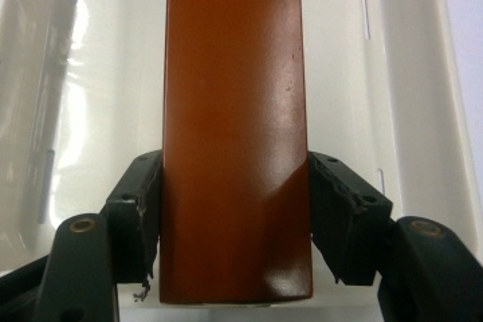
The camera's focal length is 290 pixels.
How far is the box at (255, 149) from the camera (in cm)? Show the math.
Physical span ≈ 4.1 cm
Endpoints: (164, 151), (306, 149)
Apparent span = √((306 − 164)² + (151 − 149)²) = 142 px
Depth = focal length × physical span / apparent span = 290 × 4.1 / 142 = 8.4 cm
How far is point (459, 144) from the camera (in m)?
0.129
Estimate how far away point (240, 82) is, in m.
0.085
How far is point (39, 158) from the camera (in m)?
0.138
